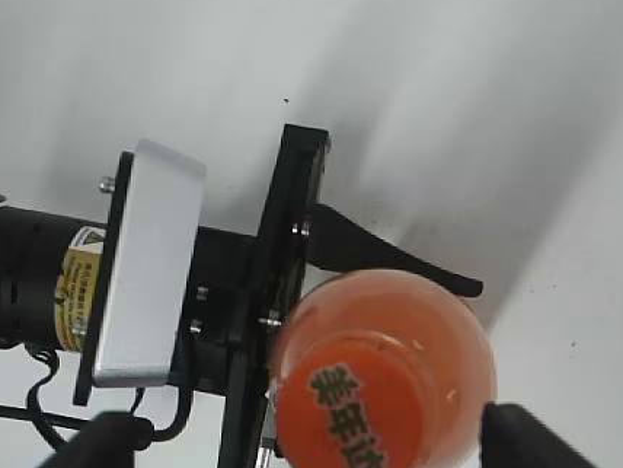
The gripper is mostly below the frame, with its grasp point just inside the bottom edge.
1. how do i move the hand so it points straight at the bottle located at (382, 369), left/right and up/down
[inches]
0.5 inches to the right, 0.4 inches up
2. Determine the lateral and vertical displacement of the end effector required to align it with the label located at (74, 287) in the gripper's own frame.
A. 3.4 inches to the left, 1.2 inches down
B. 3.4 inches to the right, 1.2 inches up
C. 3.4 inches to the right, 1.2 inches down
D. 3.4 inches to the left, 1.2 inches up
A
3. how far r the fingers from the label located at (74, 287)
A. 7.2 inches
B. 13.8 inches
A
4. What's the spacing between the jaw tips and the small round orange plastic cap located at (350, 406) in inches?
0.6 inches
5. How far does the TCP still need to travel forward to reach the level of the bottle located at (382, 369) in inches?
0.6 inches
